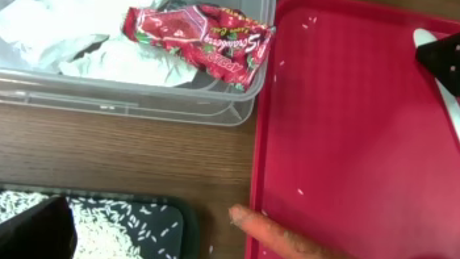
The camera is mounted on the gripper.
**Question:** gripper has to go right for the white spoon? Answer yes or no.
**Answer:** Yes.

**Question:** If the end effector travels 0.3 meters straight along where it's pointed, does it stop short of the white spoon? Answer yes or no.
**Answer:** Yes.

